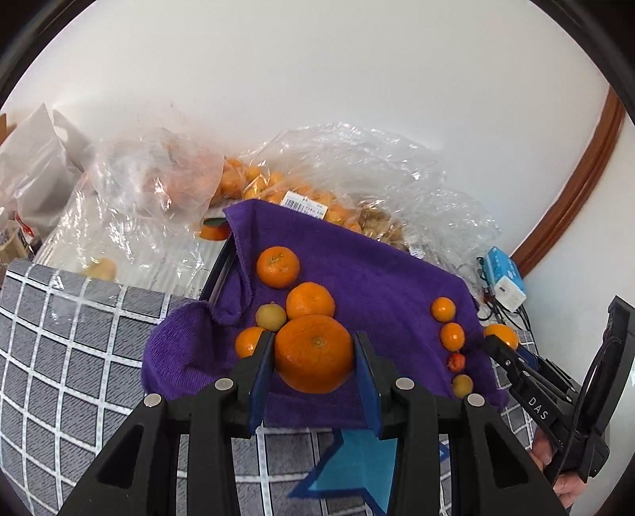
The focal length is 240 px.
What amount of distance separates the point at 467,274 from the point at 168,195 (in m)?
0.487

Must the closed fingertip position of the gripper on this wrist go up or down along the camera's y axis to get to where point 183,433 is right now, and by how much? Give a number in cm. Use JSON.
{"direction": "down", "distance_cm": 1.9}

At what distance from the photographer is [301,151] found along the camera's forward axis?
0.957ft

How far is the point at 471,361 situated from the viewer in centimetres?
24.9

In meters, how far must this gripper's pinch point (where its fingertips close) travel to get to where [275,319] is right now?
0.069

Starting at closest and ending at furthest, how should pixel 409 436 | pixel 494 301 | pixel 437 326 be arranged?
1. pixel 409 436
2. pixel 437 326
3. pixel 494 301

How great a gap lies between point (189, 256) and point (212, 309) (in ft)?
0.194

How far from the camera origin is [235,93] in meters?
0.269

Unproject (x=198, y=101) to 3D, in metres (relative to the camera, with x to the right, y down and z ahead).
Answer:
(-0.173, -0.262, 0.269)

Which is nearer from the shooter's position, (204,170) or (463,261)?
(204,170)

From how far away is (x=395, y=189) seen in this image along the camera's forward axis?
13.71 inches

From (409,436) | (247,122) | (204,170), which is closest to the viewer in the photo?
(409,436)

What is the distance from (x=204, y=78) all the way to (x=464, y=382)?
0.523 m

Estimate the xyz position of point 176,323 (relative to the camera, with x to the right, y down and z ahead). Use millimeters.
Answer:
(-87, 31, 136)

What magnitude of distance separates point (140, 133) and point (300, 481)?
50.5 cm

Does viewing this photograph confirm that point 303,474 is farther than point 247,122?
No

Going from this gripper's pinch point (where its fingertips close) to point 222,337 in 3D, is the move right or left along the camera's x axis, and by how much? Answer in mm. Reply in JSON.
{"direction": "left", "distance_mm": 70}

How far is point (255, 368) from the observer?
0.086 metres

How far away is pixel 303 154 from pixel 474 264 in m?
0.422

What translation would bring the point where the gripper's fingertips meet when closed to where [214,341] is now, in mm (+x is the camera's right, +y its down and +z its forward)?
(-73, 15, 36)

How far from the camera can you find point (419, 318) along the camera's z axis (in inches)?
11.01

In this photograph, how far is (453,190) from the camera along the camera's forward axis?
1.134 ft

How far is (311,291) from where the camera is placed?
202 millimetres

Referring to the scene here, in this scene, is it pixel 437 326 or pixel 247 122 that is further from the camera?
pixel 247 122

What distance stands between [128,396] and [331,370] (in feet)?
0.498

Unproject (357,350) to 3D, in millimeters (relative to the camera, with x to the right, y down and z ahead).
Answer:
(19, 33, 101)

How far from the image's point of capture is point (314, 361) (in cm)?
9.8
